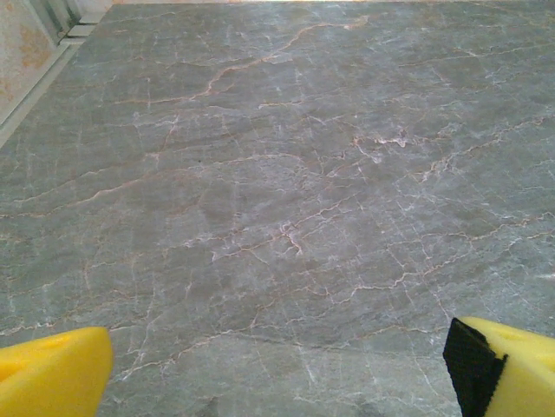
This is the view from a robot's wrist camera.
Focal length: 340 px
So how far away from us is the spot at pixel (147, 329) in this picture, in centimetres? 17 cm
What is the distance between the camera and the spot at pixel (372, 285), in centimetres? 18 cm
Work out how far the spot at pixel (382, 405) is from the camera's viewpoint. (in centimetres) 15 cm
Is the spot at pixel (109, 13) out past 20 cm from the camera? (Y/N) Y
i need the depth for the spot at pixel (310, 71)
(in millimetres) 292 mm
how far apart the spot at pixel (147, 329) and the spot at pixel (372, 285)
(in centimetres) 12 cm
